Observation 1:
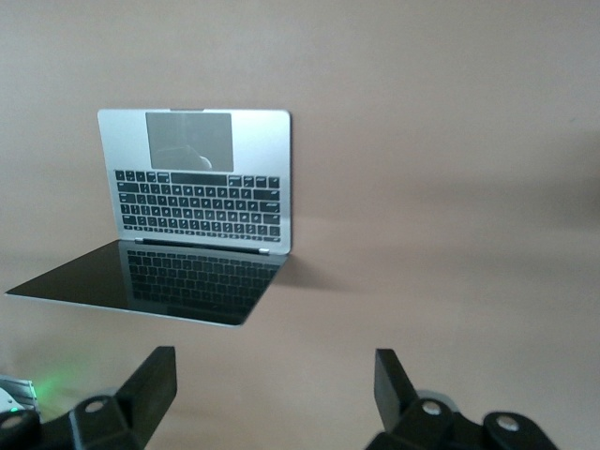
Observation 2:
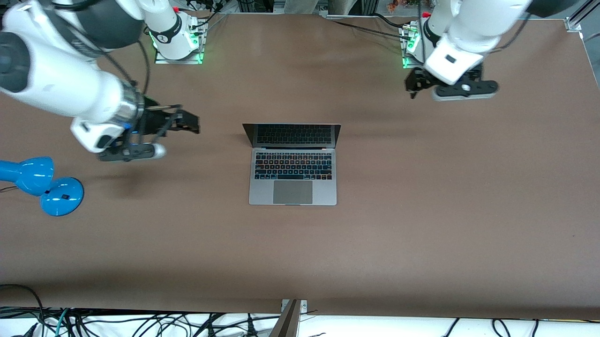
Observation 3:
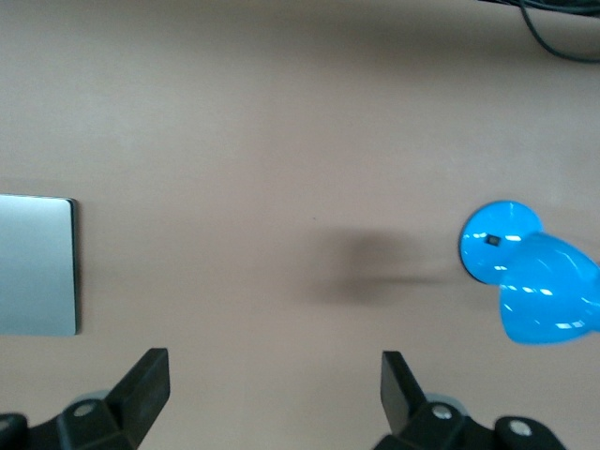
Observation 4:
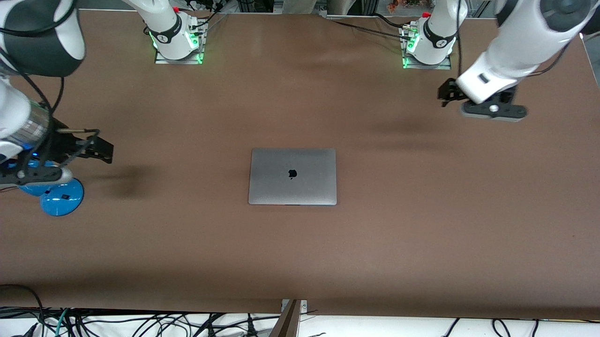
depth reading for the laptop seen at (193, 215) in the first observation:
57.1 cm
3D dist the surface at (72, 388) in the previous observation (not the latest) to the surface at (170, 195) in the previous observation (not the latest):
34.9 cm
